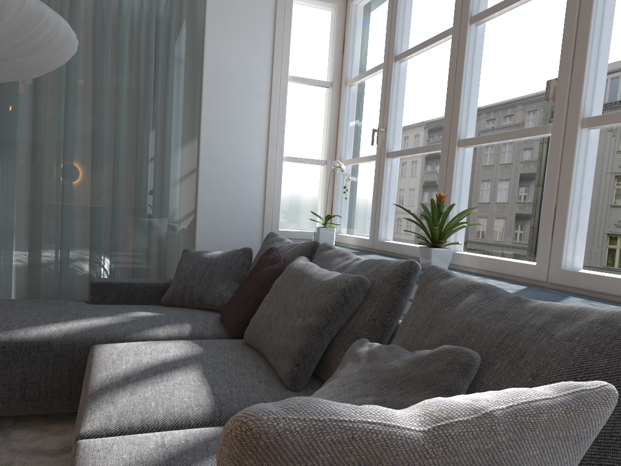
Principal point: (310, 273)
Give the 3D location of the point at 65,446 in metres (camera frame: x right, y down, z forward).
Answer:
(-0.99, 0.70, 2.16)

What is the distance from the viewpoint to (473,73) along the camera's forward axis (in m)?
32.3

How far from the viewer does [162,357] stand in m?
2.02

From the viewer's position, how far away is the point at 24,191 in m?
3.14

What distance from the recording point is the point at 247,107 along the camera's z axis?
351cm

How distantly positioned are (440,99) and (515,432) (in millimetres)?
27452

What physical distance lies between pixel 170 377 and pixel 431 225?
3.84ft

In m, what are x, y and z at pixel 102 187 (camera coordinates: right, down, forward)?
(-1.27, -0.53, 3.28)

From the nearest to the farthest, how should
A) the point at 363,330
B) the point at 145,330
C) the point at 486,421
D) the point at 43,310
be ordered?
1. the point at 486,421
2. the point at 363,330
3. the point at 145,330
4. the point at 43,310

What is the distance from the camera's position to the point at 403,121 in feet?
88.1

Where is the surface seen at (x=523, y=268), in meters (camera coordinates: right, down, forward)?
(0.79, -0.02, 2.00)

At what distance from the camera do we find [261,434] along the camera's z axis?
1.54 feet

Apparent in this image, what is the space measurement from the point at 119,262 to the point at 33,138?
0.87 metres

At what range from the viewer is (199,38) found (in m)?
3.36

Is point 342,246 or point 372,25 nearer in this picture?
point 342,246

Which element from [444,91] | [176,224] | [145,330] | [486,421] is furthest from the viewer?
[444,91]

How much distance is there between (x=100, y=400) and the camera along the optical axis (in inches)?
63.0

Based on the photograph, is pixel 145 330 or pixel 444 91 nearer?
pixel 145 330

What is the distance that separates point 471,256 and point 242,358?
1.06 metres

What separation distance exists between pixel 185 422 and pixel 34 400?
43.0 inches

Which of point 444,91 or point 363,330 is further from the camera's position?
point 444,91

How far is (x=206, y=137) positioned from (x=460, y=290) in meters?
2.49

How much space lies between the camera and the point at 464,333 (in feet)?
4.08
